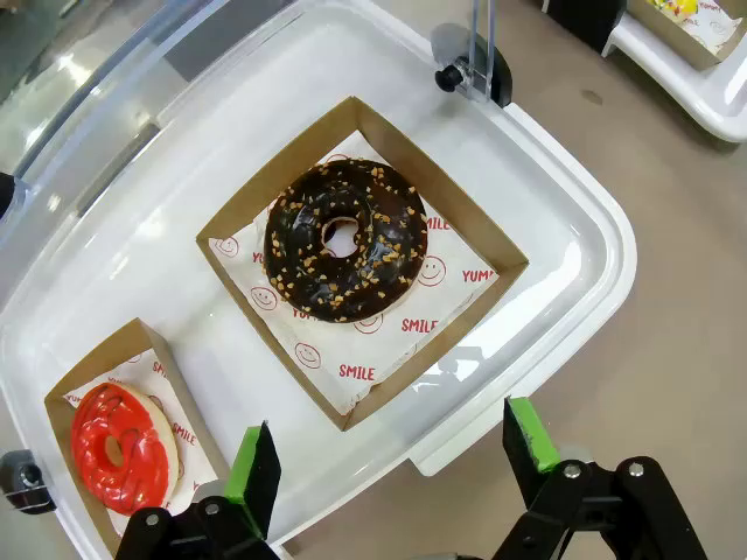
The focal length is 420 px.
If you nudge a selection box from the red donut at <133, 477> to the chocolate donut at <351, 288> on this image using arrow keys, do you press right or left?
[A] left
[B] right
B
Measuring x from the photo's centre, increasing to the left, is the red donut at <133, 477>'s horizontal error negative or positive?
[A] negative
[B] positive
B
